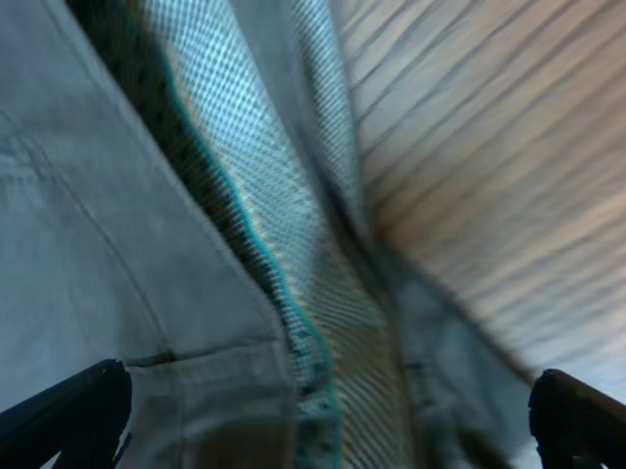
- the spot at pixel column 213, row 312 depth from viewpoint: 16 centimeters
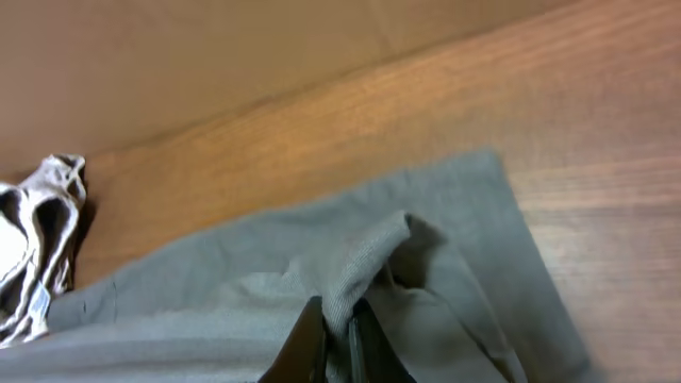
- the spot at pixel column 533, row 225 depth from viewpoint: 23 centimeters
